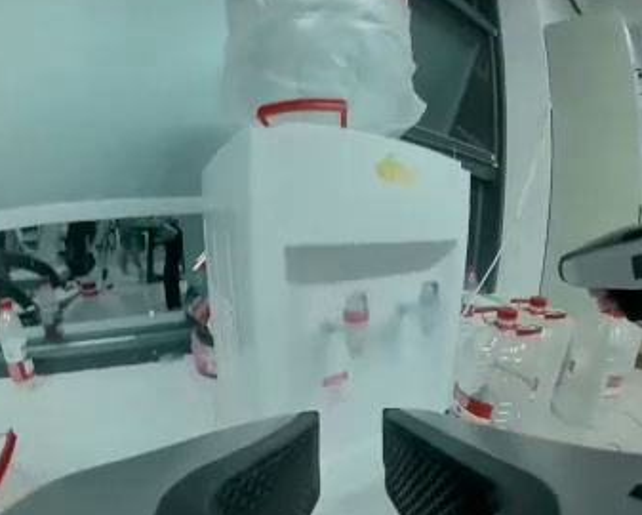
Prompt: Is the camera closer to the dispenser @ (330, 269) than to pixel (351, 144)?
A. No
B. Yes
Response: A

